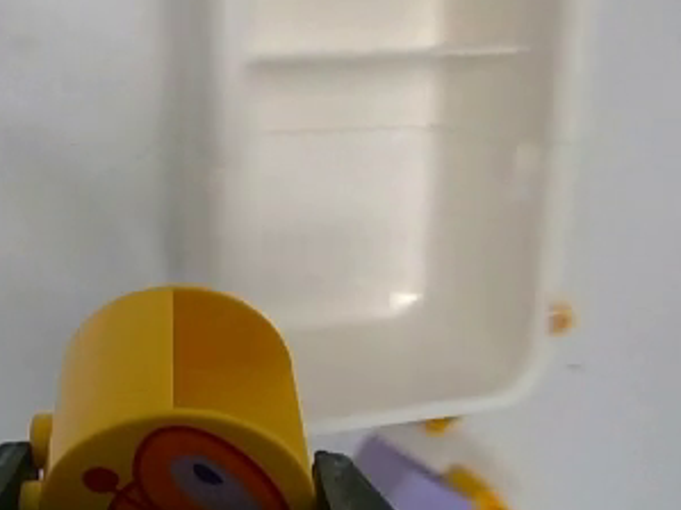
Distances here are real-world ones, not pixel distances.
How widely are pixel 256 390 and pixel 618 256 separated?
9.80 inches

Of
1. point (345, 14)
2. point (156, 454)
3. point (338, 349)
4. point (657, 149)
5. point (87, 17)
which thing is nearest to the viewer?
point (156, 454)

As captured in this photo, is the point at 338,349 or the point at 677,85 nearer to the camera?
the point at 338,349

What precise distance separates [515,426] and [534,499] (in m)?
0.035

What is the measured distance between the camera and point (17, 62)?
246mm

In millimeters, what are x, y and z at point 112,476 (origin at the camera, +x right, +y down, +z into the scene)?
(-31, 30, 116)

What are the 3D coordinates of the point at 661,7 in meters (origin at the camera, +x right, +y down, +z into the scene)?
(0.105, -0.081, 0.332)

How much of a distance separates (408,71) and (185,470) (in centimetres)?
20.2

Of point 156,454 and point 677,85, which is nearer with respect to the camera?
point 156,454

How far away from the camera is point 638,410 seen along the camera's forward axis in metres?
0.370

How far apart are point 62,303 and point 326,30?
0.114m

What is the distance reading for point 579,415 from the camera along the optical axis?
35.8 cm

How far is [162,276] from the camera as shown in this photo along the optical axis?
0.904ft

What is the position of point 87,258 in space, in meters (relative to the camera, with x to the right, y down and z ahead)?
(-0.076, 0.001, 0.264)

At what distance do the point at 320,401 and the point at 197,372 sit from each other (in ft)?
0.434

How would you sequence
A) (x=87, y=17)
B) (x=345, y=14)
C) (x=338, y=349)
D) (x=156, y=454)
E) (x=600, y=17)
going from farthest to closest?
(x=600, y=17), (x=338, y=349), (x=345, y=14), (x=87, y=17), (x=156, y=454)

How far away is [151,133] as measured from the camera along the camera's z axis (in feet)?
0.871

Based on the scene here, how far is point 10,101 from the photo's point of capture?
0.247 m

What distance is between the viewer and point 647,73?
1.102 ft

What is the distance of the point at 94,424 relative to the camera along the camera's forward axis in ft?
0.377

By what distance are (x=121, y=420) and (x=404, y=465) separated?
196mm

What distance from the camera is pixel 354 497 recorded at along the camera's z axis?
0.117 meters

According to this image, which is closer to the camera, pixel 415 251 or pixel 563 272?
pixel 415 251
